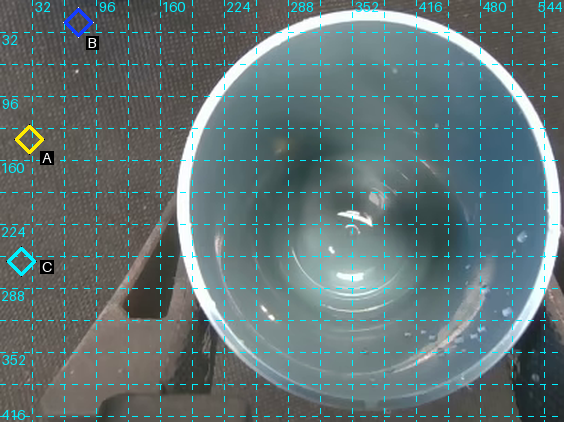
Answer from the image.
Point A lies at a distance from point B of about 48 millimeters.
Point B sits 173 millimeters from the camera.
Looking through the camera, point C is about 170 millimeters away.
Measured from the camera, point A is 170 millimeters away.
